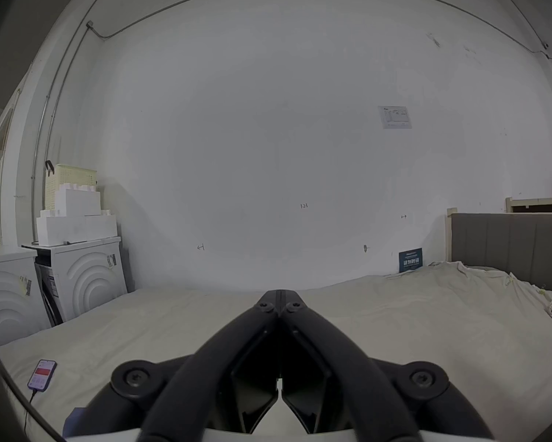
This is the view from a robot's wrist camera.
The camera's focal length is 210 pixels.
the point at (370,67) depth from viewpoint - 1.07m
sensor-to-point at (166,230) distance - 1.24m
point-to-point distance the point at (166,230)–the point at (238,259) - 0.52m
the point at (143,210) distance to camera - 1.25m
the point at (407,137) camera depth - 1.08m
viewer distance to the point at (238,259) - 1.21m
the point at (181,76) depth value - 1.18m
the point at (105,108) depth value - 1.24m
